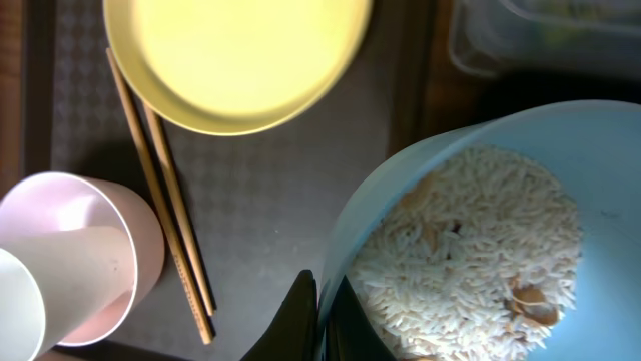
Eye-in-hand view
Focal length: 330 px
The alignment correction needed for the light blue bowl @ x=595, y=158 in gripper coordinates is 8.2 cm right and 3.7 cm up.
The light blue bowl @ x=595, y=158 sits 9.2 cm from the gripper's fingertips.
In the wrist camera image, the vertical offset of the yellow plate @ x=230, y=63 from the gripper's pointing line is 5.0 cm up.
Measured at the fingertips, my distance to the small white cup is 17.8 cm.
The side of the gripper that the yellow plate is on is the left.
